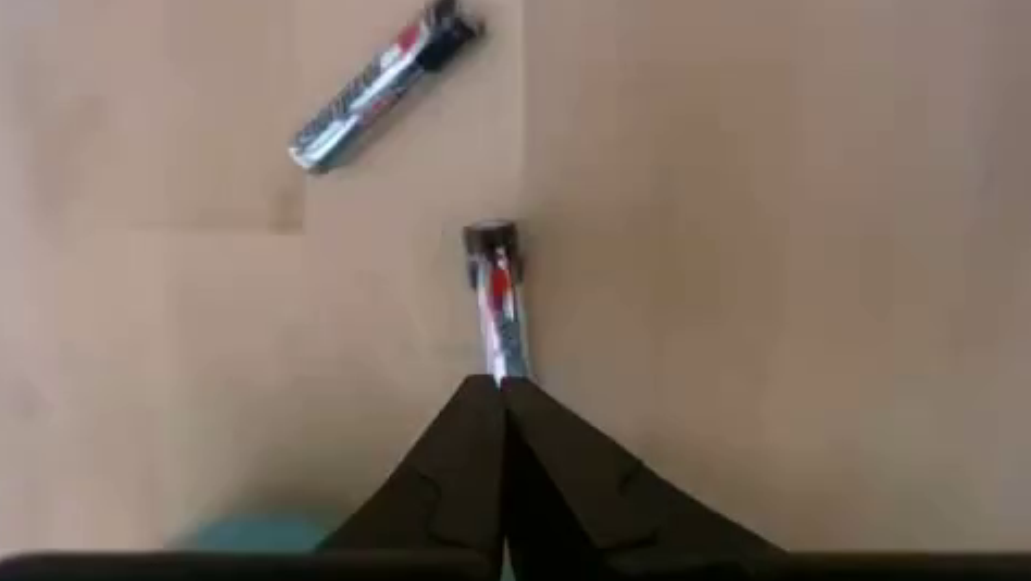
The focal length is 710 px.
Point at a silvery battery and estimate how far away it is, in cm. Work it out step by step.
Pixel: (444, 29)
Endpoints: (304, 166), (462, 11)
Size in the image = sqrt((462 - 304)^2 + (166 - 11)^2) = 221 px
Real size: about 4.2 cm
Distance from the camera = focal length * real size / size in the image = 710 * 4.2 / 221 = 13.5 cm
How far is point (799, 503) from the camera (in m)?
0.133
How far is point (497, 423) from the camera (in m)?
0.085
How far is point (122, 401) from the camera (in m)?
0.171
